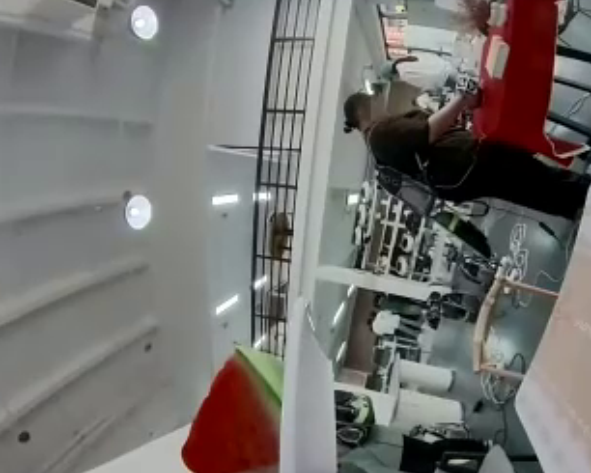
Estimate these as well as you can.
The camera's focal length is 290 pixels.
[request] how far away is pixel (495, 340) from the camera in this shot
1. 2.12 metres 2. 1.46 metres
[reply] 1.
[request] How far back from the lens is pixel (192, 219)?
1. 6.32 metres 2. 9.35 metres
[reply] 1.
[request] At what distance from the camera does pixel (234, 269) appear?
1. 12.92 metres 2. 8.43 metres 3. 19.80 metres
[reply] 2.
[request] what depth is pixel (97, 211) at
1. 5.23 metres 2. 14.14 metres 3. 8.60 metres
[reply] 1.
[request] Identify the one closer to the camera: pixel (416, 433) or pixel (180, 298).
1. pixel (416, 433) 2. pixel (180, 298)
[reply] 1.
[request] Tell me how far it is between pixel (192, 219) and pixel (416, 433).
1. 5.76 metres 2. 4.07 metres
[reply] 1.
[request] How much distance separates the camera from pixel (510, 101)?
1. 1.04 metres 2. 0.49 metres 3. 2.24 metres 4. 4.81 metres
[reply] 1.
